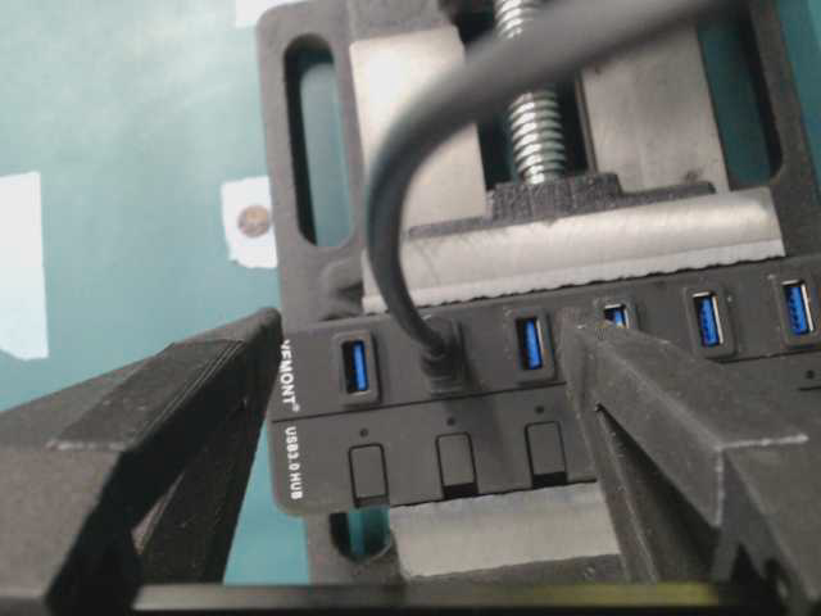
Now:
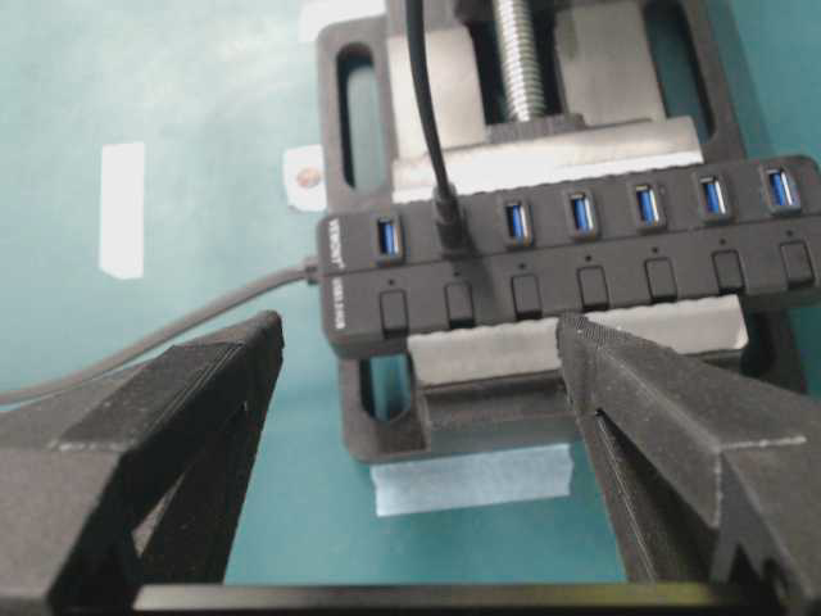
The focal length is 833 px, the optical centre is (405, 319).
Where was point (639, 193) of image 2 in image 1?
[698, 301]
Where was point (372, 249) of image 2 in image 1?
[337, 384]
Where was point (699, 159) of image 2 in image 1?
[780, 252]
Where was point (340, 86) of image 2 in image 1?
[291, 95]
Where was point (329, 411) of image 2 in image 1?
[291, 538]
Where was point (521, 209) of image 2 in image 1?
[537, 325]
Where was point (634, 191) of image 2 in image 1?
[691, 299]
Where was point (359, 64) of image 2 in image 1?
[315, 62]
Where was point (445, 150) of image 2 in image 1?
[432, 232]
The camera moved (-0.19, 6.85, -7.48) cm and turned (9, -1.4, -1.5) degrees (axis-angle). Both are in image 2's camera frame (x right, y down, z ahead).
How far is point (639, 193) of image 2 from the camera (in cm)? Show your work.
Same point in image 1: (698, 301)
Lens distortion: small
Without the rotation = (698, 301) rotated by (-9, 1.4, 1.5) degrees = (723, 441)
Shift in y = 441 − 193 = 248 px
Pixels from centre = 441 − 319 = 122 px
Depth = (focal length × move down − pixels from centre × move ahead) / shift = (833 × 6.85 − 122 × (-7.48)) / 248 = (5706.05 − (-912.56)) / 248 = 6618.61 / 248 = 26.7 cm
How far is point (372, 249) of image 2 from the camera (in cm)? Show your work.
Same point in image 1: (337, 384)
Lens distortion: small
Without the rotation = (337, 384) rotated by (-9, 1.4, 1.5) degrees = (353, 517)
Shift in y = 517 − 249 = 268 px
Pixels from centre = 517 − 319 = 198 px
Depth = (focal length × move down − pixels from centre × move ahead) / shift = (833 × 6.85 − 198 × (-7.48)) / 268 = (5706.05 − (-1481.04)) / 268 = 7187.09 / 268 = 26.8 cm
